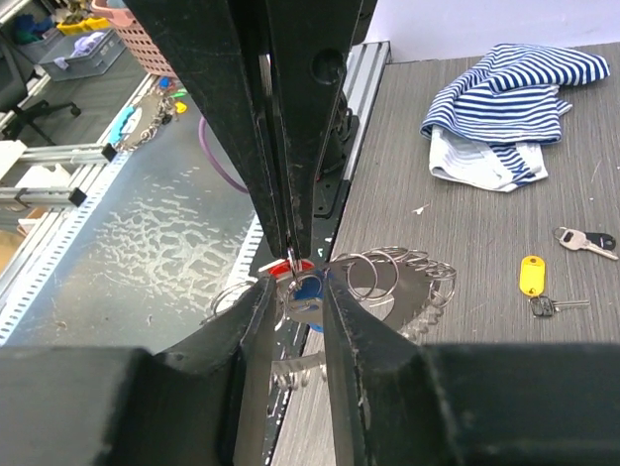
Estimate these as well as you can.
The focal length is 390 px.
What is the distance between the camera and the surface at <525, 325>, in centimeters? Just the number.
38.7
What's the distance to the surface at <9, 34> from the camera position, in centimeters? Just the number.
328.5
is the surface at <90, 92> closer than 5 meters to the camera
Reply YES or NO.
YES
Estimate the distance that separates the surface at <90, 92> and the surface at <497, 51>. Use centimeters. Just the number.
314.4
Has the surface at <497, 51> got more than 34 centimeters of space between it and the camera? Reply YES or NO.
YES
